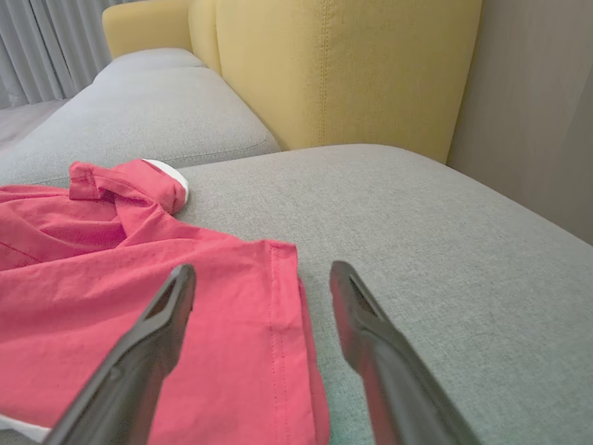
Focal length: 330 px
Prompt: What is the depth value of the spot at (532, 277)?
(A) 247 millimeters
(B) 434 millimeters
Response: (A) 247 millimeters

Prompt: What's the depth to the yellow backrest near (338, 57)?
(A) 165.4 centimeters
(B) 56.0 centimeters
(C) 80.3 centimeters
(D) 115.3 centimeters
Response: (B) 56.0 centimeters

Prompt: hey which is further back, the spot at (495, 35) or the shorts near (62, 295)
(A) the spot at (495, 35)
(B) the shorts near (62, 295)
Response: (A) the spot at (495, 35)

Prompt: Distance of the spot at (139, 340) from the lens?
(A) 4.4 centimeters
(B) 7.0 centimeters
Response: (B) 7.0 centimeters

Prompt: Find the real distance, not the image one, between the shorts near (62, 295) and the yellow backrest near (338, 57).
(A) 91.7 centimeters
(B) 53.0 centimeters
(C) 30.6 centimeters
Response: (B) 53.0 centimeters

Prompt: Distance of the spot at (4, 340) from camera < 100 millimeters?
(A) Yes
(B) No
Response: (B) No

